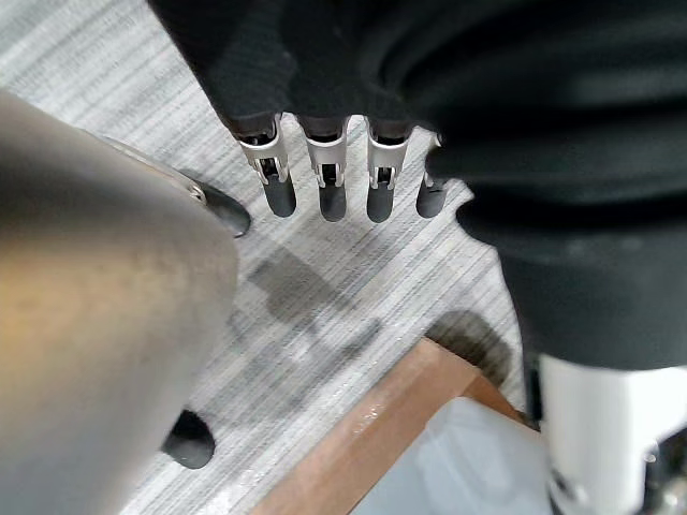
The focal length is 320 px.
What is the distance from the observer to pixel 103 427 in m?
0.127

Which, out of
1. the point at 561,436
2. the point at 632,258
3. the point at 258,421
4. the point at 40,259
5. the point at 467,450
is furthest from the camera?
the point at 258,421

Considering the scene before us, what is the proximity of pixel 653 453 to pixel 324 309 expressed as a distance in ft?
1.684

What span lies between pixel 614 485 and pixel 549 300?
4.3 centimetres

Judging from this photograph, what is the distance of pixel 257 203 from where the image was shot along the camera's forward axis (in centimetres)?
52.1

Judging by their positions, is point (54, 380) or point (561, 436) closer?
point (561, 436)

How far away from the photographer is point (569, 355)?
0.062 meters

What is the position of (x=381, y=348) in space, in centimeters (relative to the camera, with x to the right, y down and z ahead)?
(5.2, 14.6, 59.2)

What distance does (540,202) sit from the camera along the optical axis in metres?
0.055

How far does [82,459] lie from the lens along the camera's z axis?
0.121 meters

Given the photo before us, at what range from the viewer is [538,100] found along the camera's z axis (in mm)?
48

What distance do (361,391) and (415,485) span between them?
8.80 inches

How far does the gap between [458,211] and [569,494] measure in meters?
0.067

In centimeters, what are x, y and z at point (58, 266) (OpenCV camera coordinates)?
(-10.3, -0.1, 11.2)

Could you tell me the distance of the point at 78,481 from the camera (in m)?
0.122

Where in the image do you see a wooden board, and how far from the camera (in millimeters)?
[366, 428], 525 millimeters

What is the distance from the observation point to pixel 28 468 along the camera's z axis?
0.105 m

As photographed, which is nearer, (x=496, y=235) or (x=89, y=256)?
(x=496, y=235)
